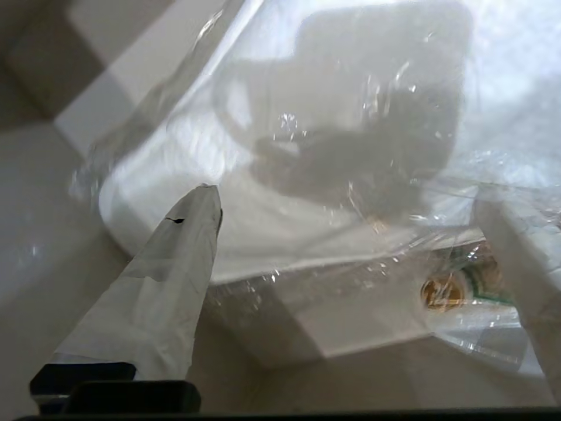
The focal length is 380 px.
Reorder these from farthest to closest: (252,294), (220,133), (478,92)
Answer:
(252,294), (220,133), (478,92)

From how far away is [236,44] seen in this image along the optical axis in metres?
0.177

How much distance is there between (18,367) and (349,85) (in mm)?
207

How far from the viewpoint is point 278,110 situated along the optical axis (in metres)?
0.180

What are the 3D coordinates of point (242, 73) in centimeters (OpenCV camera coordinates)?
(-1.7, -6.4, 18.2)

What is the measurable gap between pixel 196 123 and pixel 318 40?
0.075 m

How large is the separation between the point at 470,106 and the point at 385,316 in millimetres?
146

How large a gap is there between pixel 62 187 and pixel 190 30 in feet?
0.421

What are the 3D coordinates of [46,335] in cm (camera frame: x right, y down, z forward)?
(-12.2, 6.6, 21.0)

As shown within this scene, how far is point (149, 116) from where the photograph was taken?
0.770ft

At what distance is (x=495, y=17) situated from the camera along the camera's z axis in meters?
0.133

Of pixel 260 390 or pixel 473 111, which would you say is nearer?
pixel 473 111

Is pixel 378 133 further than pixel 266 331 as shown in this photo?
No

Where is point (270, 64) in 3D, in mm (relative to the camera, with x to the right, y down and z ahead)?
(-4, -66, 175)

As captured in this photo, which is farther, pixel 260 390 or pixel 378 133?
pixel 260 390

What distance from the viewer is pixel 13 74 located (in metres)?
0.250

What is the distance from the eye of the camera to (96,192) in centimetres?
26.7

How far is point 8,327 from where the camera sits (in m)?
0.199

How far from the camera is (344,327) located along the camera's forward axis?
10.22 inches

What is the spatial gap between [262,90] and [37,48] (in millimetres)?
149

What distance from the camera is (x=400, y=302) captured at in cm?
23.3

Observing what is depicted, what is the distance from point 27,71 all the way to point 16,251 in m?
0.111

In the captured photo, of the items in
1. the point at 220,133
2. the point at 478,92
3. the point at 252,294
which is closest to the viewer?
the point at 478,92
